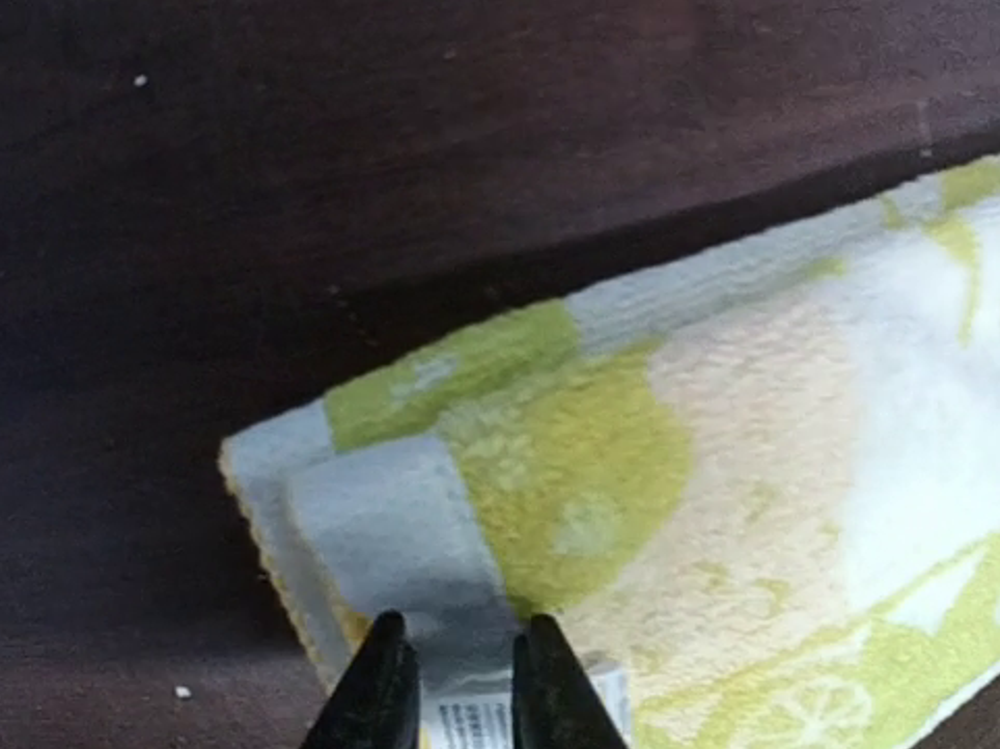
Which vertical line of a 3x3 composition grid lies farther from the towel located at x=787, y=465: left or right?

left

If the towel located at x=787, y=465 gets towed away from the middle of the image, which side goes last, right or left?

left

